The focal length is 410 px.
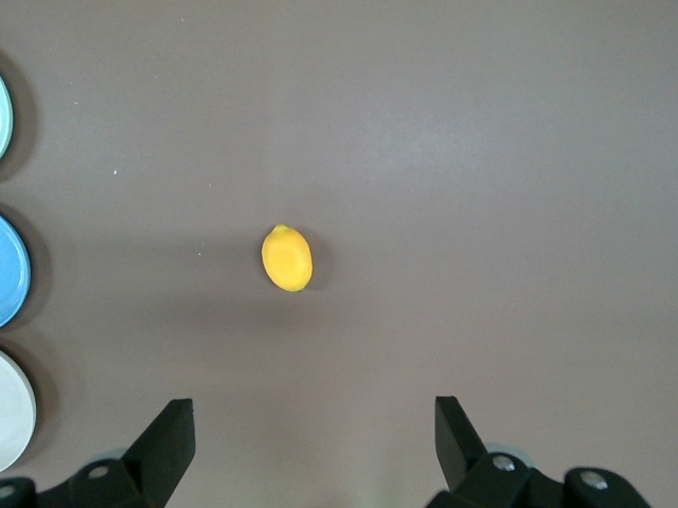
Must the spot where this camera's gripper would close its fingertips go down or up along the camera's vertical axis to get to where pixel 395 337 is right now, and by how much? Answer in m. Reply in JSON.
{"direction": "down", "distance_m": 0.058}

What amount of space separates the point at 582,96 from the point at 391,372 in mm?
456

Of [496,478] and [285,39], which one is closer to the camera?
[496,478]

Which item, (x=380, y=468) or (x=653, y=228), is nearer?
(x=653, y=228)

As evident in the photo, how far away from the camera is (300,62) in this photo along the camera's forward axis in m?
0.532

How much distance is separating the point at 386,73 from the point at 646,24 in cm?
33.4

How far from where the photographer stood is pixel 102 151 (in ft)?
1.822

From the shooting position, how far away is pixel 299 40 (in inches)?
20.76

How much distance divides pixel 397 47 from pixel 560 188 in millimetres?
289

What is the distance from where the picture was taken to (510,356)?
1.955 feet

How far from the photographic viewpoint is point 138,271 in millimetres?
583

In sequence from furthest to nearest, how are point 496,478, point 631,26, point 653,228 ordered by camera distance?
point 653,228, point 631,26, point 496,478

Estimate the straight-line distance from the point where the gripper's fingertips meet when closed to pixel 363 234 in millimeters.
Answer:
417

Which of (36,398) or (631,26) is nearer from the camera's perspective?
(631,26)

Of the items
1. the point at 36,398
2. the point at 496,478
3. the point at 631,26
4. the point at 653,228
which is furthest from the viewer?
the point at 36,398

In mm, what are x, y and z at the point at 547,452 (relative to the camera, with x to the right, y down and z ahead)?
(315, 302, 622)

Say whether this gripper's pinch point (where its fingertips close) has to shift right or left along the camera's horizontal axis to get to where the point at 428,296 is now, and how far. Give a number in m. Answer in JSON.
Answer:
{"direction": "right", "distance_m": 0.134}

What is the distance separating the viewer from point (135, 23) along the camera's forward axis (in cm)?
52.7

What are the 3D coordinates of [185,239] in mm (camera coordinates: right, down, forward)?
(-219, -22, 574)

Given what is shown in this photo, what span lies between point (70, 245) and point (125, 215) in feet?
0.307

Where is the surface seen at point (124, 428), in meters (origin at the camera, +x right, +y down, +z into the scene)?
(-0.334, 0.266, 0.625)

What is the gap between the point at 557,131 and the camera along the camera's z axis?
541 millimetres

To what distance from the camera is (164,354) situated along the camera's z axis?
0.604 meters

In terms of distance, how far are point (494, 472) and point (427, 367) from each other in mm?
521

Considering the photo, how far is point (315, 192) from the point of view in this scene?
561mm

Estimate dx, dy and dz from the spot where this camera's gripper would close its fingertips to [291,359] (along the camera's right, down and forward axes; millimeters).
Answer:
(-62, 93, 439)

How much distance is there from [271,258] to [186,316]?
0.172 metres
